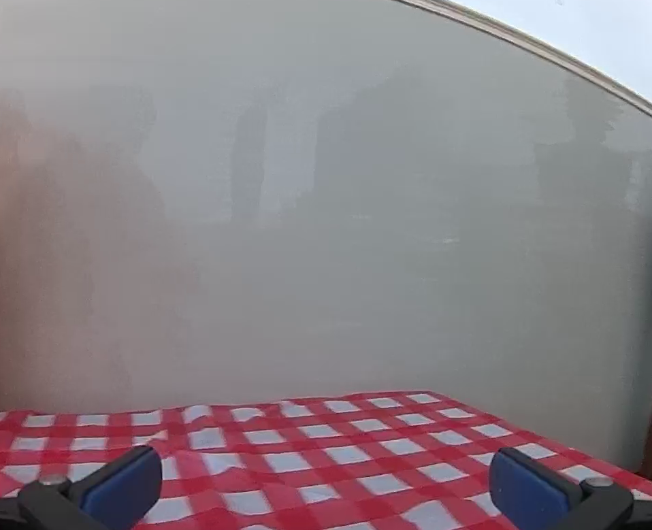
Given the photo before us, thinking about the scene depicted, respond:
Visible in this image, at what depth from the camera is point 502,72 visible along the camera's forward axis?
0.699 meters

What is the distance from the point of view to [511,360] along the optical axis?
714 millimetres

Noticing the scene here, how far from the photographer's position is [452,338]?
0.665 meters

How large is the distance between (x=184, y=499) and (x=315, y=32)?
0.527 meters

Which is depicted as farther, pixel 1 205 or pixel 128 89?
pixel 128 89

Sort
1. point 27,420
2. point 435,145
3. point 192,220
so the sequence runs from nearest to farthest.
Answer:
point 27,420, point 192,220, point 435,145

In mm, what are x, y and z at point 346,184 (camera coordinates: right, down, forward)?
(24, -96, 598)

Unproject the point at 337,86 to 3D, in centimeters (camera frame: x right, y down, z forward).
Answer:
(1.3, -21.9, 59.1)

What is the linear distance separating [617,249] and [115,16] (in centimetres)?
86.8

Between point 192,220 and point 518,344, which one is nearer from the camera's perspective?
point 192,220

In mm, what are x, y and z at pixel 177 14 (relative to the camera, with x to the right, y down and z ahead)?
(-166, -290, 511)

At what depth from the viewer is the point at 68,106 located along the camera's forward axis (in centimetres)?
46.9

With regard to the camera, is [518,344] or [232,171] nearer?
[232,171]

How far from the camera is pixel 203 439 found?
41.6 centimetres

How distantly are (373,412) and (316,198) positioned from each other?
0.249 meters

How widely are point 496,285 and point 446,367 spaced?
0.461 feet

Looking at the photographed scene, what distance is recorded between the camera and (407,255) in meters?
0.634

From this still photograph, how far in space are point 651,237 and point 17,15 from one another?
1.104 meters

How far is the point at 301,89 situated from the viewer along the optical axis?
0.573 meters

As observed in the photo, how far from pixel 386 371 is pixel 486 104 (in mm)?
405

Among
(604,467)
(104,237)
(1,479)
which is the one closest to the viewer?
(1,479)

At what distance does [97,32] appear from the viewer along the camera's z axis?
476 millimetres

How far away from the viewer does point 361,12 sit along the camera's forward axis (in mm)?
603
